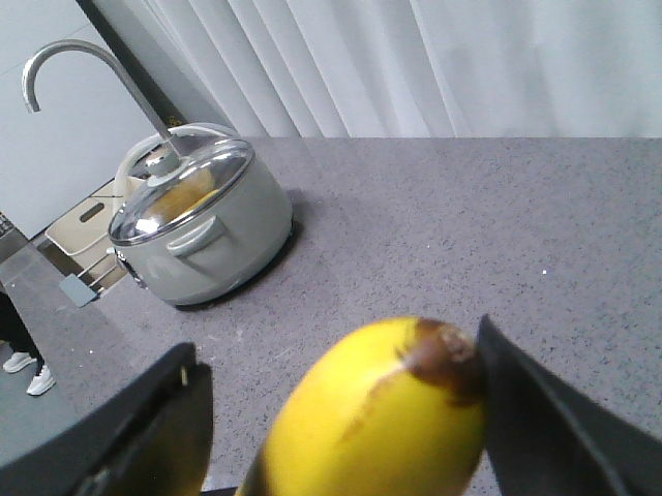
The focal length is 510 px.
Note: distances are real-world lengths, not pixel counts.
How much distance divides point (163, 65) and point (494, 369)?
1.411 m

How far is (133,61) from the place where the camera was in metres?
1.464

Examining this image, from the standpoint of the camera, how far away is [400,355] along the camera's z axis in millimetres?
90

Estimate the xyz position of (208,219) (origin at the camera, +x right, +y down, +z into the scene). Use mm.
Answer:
(-149, -21, 635)

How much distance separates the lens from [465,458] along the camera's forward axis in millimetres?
90

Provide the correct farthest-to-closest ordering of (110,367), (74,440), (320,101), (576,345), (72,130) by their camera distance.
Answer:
(72,130), (320,101), (110,367), (576,345), (74,440)

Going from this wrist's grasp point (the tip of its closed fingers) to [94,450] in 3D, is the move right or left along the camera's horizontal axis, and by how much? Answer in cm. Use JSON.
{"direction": "left", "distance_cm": 3.6}

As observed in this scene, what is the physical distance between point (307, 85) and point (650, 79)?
1.868ft

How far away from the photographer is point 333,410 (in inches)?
3.56

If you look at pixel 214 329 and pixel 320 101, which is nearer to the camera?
pixel 214 329

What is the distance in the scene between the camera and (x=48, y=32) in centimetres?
132.7

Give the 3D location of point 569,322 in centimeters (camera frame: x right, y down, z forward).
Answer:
(20.4, 7.3, 43.3)

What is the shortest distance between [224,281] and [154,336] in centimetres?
14.1

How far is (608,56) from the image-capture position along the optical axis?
54.5 cm

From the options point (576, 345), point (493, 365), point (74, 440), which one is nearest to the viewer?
point (74, 440)

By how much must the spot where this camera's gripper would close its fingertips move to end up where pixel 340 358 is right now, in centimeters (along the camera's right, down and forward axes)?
(-0.1, -0.9, -1.9)

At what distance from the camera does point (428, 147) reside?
79.3 centimetres

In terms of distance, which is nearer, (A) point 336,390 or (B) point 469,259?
(A) point 336,390

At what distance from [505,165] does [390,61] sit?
23.8 centimetres

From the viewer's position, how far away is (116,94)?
1.443 meters

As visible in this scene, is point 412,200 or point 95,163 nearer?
point 412,200

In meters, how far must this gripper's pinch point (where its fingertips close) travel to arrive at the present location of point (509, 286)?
0.415

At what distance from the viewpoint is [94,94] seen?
4.640 feet

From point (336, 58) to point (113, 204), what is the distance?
2.593 feet

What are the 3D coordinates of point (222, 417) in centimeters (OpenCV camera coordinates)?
(-10.9, 18.9, 53.2)

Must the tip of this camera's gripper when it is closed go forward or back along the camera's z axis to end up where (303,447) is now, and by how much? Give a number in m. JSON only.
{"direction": "back", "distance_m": 0.024}

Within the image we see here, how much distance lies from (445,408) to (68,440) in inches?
2.32
